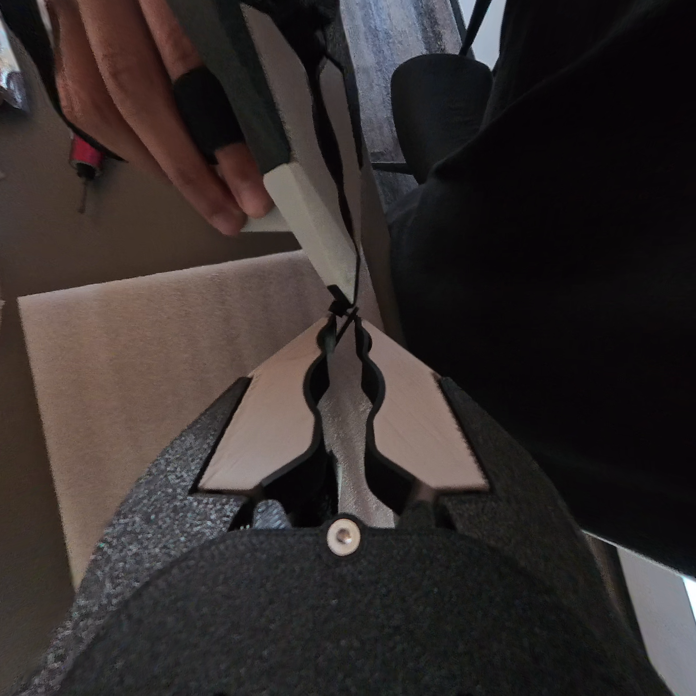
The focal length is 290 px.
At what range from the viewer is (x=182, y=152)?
10.9 cm

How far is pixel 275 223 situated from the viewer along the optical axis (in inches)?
4.92

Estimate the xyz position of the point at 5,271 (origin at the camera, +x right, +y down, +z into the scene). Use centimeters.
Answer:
(-26.8, -6.0, 22.8)

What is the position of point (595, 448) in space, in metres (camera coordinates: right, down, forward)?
(0.137, 0.055, 0.162)

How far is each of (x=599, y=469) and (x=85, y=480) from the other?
34.5cm

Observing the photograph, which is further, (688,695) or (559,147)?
(688,695)

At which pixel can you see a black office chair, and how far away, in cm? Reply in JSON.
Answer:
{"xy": [440, 98], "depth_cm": 109.4}

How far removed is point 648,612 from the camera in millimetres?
1382

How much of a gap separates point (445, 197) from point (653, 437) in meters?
0.201

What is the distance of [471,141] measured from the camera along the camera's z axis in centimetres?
20.5

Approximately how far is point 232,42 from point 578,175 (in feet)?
0.542

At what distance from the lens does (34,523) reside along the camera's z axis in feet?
0.701

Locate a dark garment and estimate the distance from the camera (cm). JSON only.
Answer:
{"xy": [546, 263], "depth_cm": 17.1}

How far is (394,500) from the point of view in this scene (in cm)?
7.4

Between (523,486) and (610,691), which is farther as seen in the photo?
(523,486)

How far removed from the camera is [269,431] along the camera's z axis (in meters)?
0.076

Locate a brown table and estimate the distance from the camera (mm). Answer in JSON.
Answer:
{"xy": [113, 233], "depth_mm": 247}

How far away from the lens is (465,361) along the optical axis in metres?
0.233

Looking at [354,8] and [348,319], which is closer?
[348,319]

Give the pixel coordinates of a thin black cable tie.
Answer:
(340, 314)

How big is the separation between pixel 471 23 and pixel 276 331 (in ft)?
4.783
